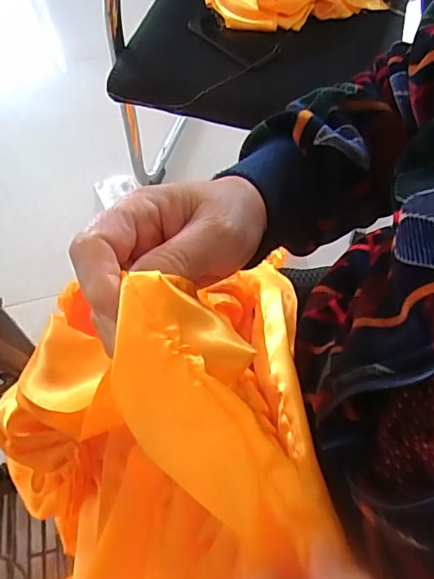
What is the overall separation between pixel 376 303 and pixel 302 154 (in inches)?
3.90

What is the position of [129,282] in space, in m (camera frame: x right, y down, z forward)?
(-0.035, -0.003, 0.204)

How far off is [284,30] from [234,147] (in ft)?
1.129

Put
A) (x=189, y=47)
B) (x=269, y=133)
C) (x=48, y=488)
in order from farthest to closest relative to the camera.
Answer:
(x=189, y=47) → (x=48, y=488) → (x=269, y=133)

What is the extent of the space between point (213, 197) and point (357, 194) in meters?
0.119

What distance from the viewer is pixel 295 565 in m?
0.214

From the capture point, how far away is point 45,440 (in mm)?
477

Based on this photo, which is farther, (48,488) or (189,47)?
(189,47)

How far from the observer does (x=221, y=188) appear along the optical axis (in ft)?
0.837

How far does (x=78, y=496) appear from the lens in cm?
48.0

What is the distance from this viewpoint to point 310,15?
83.6 centimetres

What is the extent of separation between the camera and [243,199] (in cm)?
25.7

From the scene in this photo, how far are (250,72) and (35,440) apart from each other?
2.060ft

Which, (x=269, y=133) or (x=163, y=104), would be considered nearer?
(x=269, y=133)

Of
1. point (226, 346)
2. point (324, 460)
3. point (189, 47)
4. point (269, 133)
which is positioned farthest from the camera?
point (189, 47)

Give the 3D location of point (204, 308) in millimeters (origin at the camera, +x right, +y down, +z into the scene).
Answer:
(-5, 8, 229)

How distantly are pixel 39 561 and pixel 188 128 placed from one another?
890mm

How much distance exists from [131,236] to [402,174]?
0.554 feet

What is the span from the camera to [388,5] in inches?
35.11

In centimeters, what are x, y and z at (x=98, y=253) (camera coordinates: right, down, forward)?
(-4.9, -1.6, 21.0)

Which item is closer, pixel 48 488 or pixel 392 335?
pixel 392 335

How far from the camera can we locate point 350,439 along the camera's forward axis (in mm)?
318

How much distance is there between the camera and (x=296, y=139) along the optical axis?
29.2 centimetres
